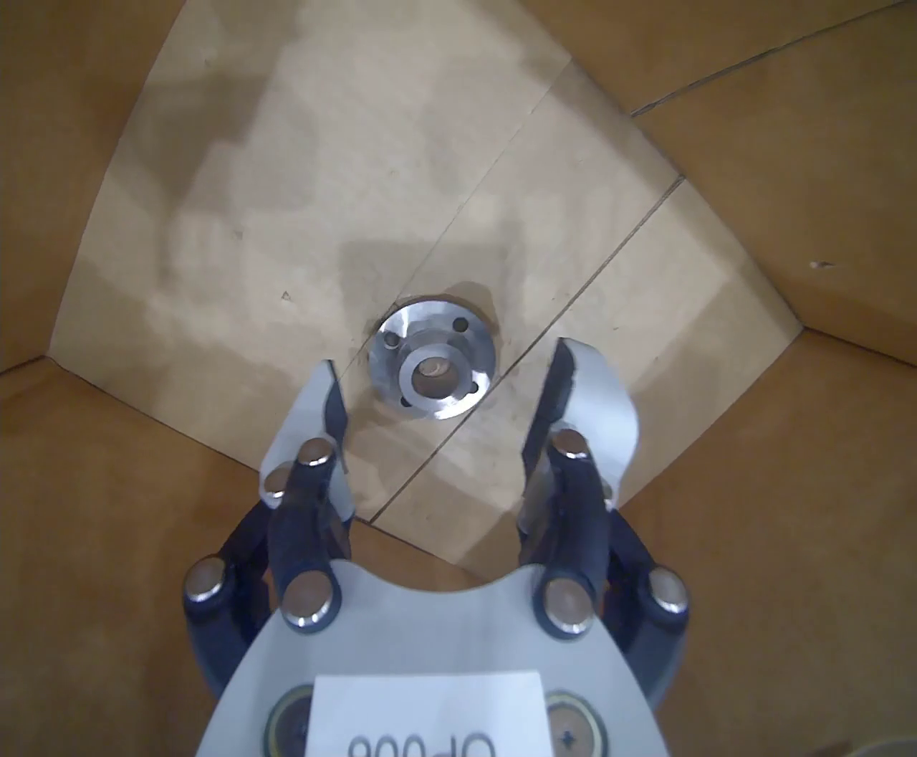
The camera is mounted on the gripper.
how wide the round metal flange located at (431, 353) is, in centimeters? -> 5.5
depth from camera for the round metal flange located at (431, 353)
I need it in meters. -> 0.144
